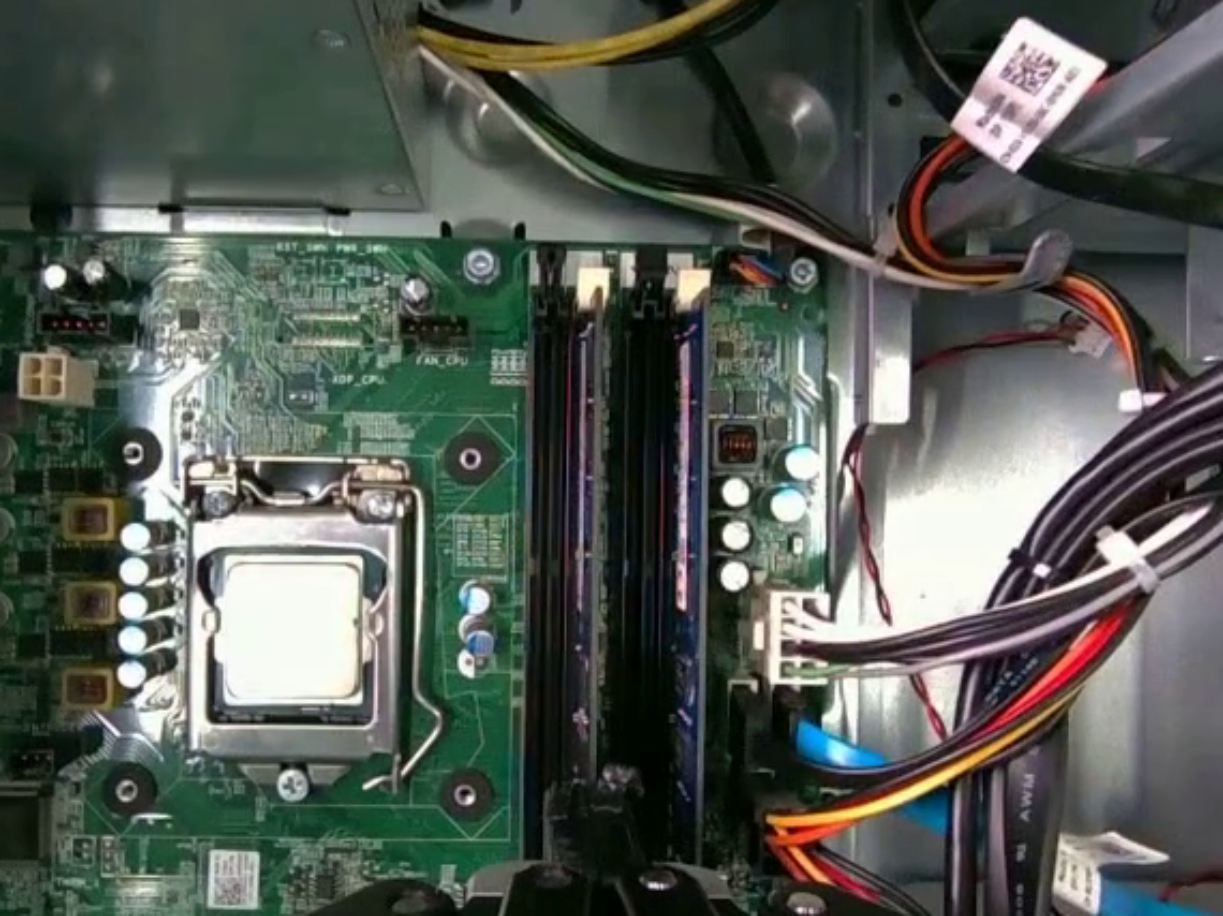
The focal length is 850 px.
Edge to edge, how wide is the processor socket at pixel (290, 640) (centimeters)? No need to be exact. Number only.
5
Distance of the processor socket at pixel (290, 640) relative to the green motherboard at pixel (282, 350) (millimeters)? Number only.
64
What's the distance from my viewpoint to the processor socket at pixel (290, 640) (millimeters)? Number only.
184
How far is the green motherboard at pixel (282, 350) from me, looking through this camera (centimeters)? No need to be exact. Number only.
19
